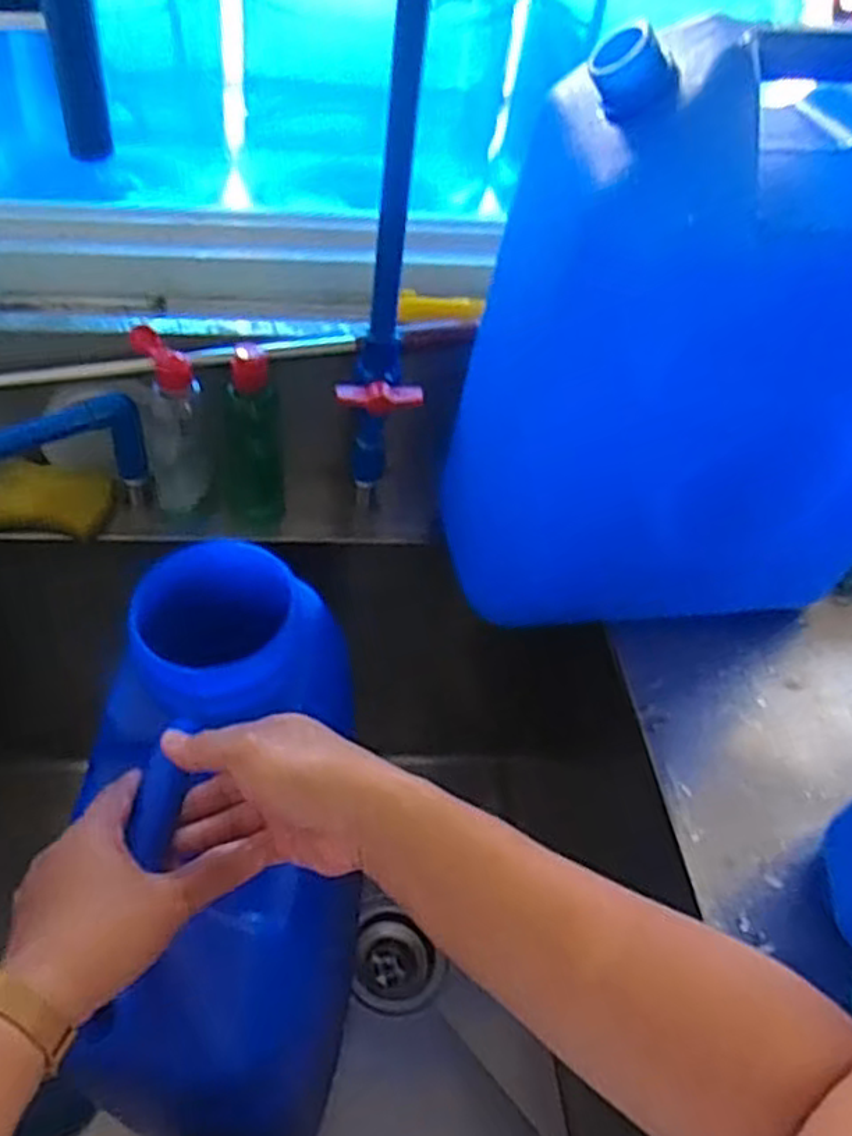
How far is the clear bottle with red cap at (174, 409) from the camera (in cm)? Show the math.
Edges: (151, 328), (182, 516)
True size ≈ 15.8 cm
Apparent size = √((182 - 151)² + (516 - 328)²) = 191 px
Focal length ≈ 870 px
Distance from the camera = focal length · true size / apparent size = 870 · 15.8 / 191 = 72.0 cm
